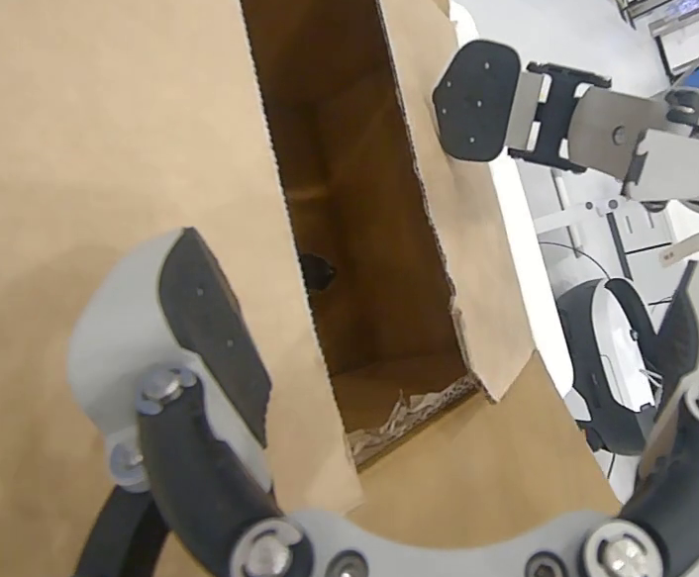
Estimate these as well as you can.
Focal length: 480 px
Operator: What's the camera's distance to pixel (x=490, y=19)? Measure in inches. Format: JSON
Robot: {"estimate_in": 85.9}
Operator: Estimate the depth separation of pixel (x=561, y=69) relative to pixel (x=245, y=485). Measure in inches. Format: JSON
Robot: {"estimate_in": 5.0}
Operator: What's the range from the camera to pixel (x=555, y=530)? Measure in inches. Format: JSON
Robot: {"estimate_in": 2.4}
